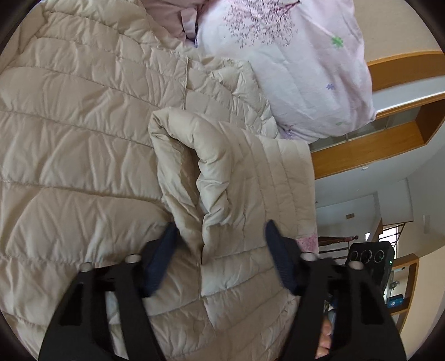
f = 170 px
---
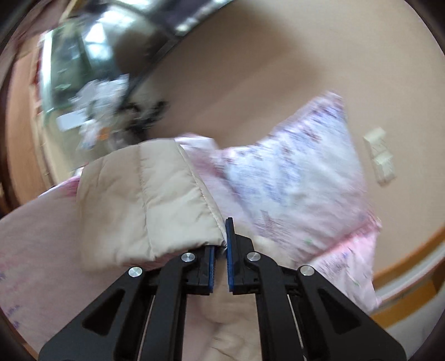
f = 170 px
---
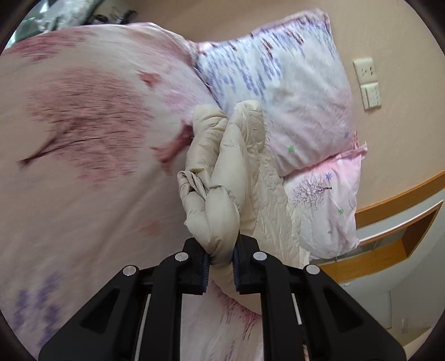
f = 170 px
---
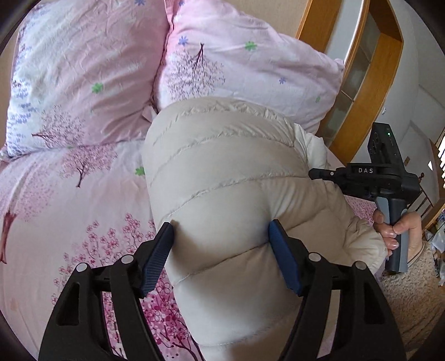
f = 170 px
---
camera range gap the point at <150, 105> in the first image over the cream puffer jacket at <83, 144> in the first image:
2 in.
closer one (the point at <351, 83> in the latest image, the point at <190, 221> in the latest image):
The point at <190, 221> in the latest image.
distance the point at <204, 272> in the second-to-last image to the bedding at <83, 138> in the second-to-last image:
5 in.
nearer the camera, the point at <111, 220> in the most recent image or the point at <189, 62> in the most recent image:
The point at <111, 220> in the most recent image.
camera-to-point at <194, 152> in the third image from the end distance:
16 in.
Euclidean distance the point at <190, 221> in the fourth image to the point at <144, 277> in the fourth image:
2 in.
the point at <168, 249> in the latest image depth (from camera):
4 in.
